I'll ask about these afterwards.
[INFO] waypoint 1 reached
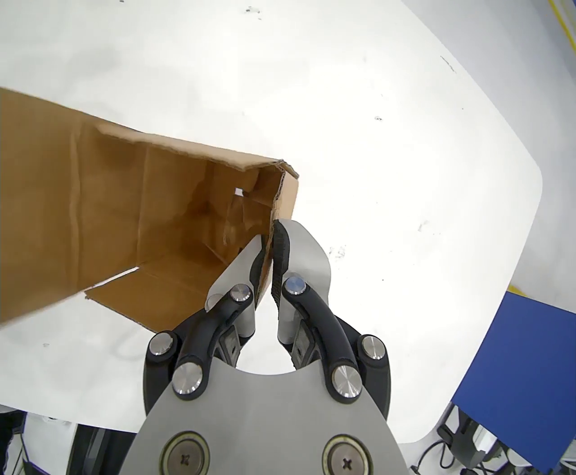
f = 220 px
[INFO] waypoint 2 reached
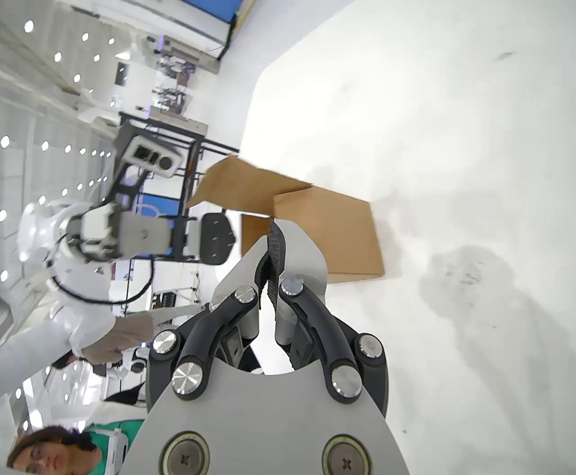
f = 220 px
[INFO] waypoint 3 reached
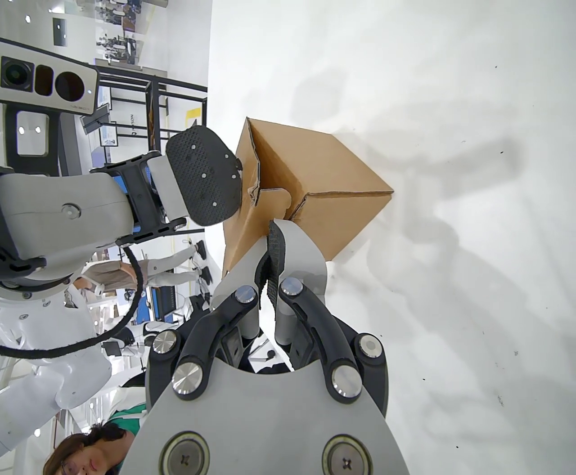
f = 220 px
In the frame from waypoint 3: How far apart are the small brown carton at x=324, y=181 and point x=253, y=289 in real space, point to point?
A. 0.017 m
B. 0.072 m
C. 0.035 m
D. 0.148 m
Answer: B
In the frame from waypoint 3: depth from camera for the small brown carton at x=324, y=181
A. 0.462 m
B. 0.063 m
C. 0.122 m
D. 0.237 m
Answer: C
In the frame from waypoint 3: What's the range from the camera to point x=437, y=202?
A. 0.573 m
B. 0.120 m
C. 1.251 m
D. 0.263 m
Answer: B
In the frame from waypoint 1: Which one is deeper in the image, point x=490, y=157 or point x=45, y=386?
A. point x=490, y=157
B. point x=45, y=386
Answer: A
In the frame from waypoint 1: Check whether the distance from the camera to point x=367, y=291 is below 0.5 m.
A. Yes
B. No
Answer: A
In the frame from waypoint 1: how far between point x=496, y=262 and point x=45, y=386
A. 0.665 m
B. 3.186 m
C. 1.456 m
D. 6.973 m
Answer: A
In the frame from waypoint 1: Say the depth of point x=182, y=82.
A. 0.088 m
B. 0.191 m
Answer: B
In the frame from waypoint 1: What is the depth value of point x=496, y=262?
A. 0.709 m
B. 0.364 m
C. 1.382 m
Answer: B
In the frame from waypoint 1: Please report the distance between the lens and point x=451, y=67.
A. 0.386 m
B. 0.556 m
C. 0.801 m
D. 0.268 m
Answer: D
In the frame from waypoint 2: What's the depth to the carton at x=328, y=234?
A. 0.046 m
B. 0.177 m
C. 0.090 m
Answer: B
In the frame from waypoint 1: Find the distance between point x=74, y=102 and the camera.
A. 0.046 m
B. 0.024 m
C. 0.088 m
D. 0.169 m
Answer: D
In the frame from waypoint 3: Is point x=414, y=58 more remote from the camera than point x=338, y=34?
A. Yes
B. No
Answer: B
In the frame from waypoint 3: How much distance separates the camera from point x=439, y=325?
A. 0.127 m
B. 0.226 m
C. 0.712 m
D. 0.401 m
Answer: A
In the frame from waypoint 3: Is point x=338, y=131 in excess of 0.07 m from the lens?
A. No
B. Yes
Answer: B
